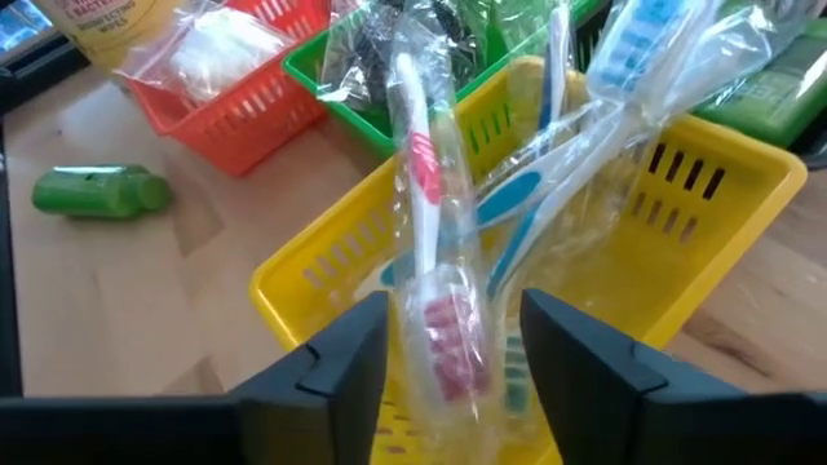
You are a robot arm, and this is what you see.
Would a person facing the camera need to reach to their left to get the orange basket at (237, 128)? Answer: No.
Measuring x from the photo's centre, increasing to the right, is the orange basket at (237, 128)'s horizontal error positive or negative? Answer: Negative.
